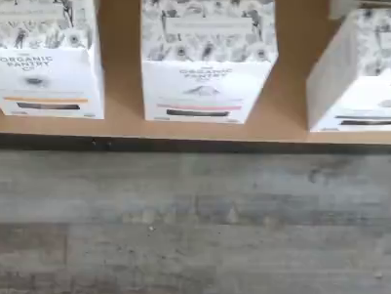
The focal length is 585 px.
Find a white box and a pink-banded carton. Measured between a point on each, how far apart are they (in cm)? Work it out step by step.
White box: pixel (376, 71), depth: about 52.2 cm
Pink-banded carton: pixel (208, 56), depth: about 52.7 cm
Offset across the image: about 14.9 cm
Depth offset = 52.7 - 52.2 = 0.5 cm
Total distance = sqrt(offset across the image^2 + depth offset^2) = sqrt(14.9^2 + 0.5^2) = 14.9 cm
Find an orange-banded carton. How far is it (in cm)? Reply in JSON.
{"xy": [31, 52], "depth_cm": 53.3}
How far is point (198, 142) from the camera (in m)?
0.731
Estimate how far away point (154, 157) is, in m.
0.774
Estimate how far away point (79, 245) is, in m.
0.756
